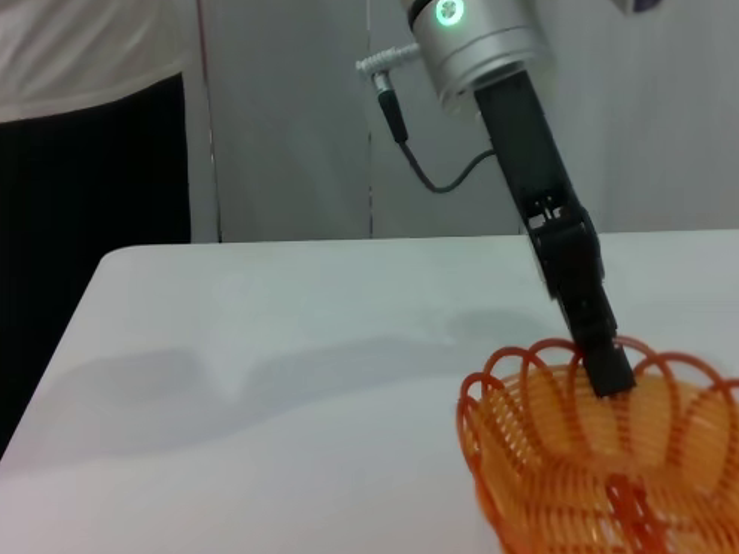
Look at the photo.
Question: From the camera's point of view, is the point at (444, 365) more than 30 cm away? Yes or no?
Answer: Yes.

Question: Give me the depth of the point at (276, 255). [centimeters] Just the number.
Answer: 66.9

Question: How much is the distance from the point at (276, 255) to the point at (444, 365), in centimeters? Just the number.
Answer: 19.8

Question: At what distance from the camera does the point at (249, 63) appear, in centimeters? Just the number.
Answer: 173.4

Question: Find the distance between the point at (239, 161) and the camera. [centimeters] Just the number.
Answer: 179.5

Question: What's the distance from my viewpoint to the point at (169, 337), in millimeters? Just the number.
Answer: 546

